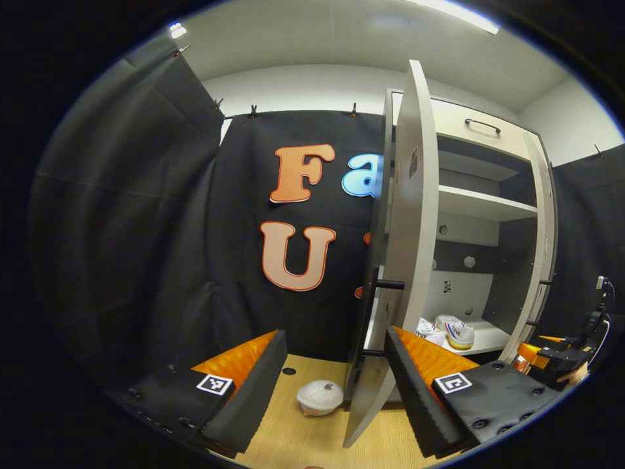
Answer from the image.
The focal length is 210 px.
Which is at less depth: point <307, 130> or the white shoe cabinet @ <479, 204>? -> The white shoe cabinet @ <479, 204> is closer.
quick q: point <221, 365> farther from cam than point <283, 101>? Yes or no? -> no
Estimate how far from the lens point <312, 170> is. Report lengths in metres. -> 0.922 metres or so.
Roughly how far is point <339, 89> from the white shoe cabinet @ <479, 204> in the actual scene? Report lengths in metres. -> I get 1.123 metres.
